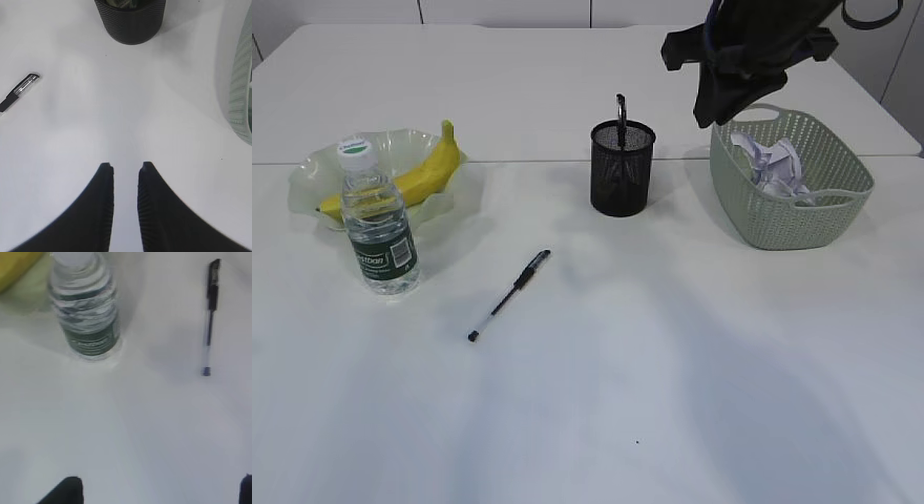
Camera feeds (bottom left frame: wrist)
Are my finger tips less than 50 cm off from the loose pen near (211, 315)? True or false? True
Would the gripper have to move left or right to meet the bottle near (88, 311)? Left
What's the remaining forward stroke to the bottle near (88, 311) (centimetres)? Approx. 20.1 cm
